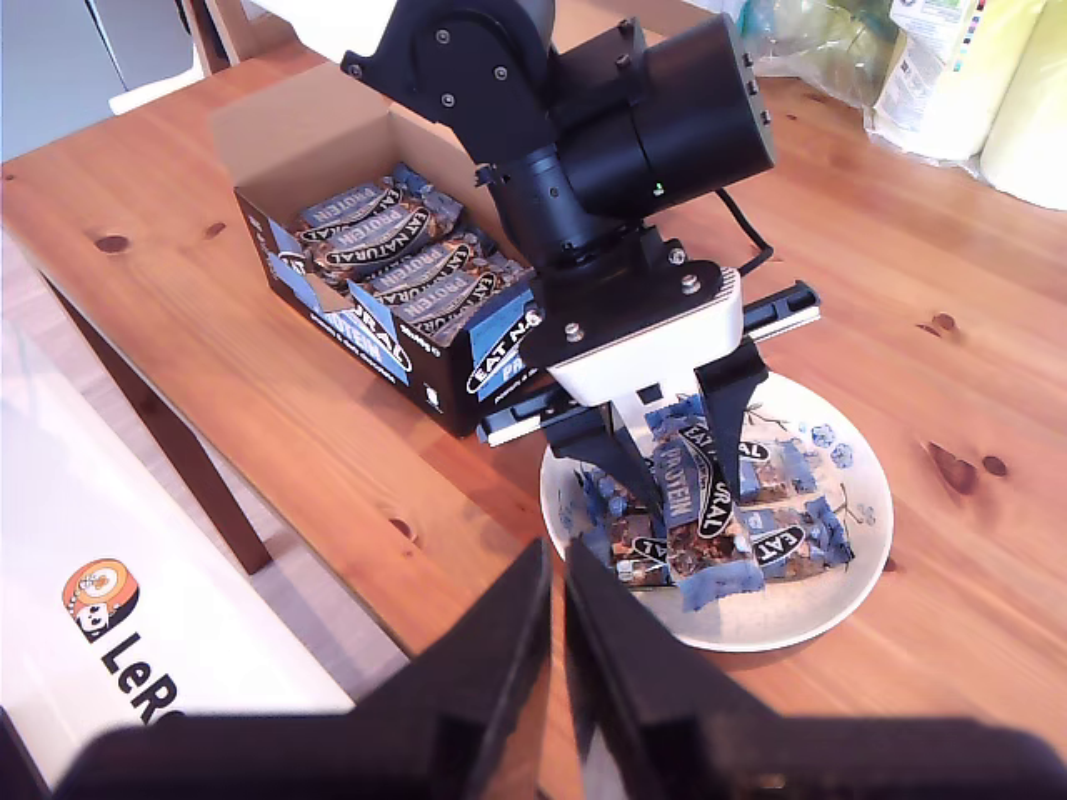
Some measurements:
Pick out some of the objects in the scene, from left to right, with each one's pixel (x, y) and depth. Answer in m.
- black cardboard box: [292, 144]; 0.564 m
- clear plastic bag: [842, 49]; 0.728 m
- white plate: [852, 480]; 0.439 m
- paper towel roll: [942, 94]; 0.642 m

